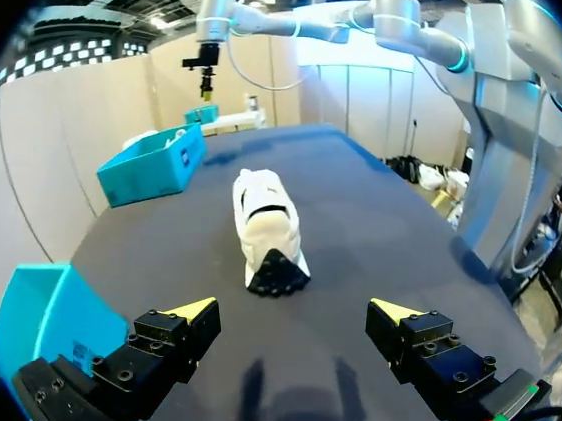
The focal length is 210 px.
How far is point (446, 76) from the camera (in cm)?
45.6
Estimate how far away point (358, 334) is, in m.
0.230
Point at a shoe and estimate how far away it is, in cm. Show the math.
Position in the image: (267, 219)
Edge pixels: (239, 236), (298, 226)
Span in pixels = √((298 - 239)² + (236 - 226)²) = 60 px
Real span ≈ 7.3 cm
Depth = focal length · real span / span in pixels = 210 · 7.3 / 60 = 25.6 cm
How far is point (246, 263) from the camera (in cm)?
33.5
